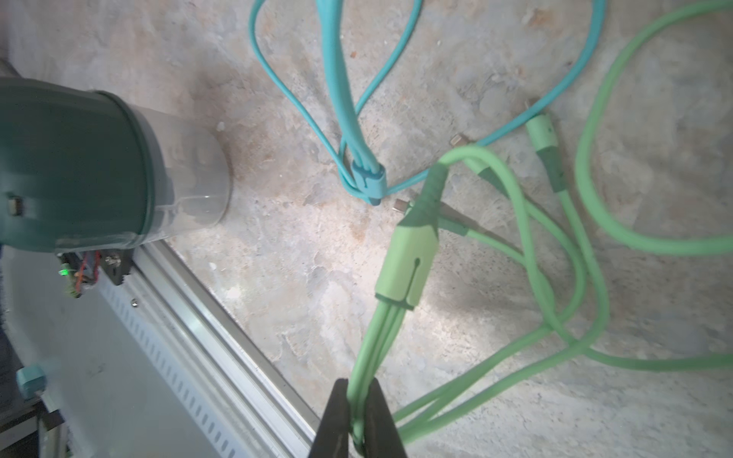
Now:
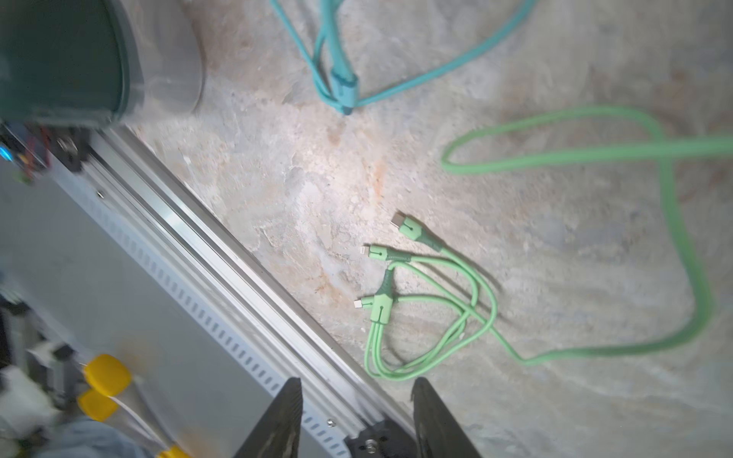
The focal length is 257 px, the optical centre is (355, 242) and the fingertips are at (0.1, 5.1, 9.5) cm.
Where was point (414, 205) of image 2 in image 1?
[463, 303]
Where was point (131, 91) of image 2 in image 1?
[156, 212]
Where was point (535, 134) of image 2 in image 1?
[616, 208]
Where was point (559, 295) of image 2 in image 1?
out of view
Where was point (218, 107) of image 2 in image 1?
[242, 214]
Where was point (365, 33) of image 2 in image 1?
[383, 130]
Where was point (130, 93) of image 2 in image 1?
[154, 214]
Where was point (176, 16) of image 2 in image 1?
[210, 143]
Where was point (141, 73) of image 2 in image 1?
[172, 193]
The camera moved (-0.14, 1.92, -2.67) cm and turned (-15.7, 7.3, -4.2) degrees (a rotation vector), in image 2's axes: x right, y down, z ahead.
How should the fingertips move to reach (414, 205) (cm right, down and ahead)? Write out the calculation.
Match in image 1: (463, 303)
Lens distortion: small, but non-square pixels can throw off triangulation
Estimated depth: about 18.2 cm
Right of the camera = (x - centre x) * depth / focal length = (414 - 355) * 18.2 / 257 = 4.2 cm
Down from the camera = (y - centre y) * depth / focal length = (205 - 242) * 18.2 / 257 = -2.6 cm
From the fingertips = (right, down, depth) - fingertips = (4.2, -2.6, 18.2) - (0.1, 5.1, 9.5) = (4.1, -7.7, 8.7) cm
Is that point where the fingertips would close? no
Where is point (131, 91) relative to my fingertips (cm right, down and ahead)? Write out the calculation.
Match in image 1: (156, 212)
Lens distortion: small
Corrected for the turn = (156, 212) rotated by (15.7, -7.3, 4.2) degrees = (82, 107)
Parallax in x = 82 - 131 = -49 px
Pixels from centre = 82 - 355 = -273 px
Depth = (focal length * move right - pixels from centre * move ahead) / parallax = (257 * (-0.14) - (-273) * (-2.67)) / (-49) = (-35.98 - 728.91) / (-49) = -764.89 / (-49) = 15.6 cm
Right of the camera: about -13.6 cm
Down from the camera: about -8.6 cm
From the fingertips = (right, down, depth) - fingertips = (-13.6, -8.6, 15.6) - (0.1, 5.1, 9.5) = (-13.7, -13.7, 6.1) cm
Is that point where the fingertips would close? no
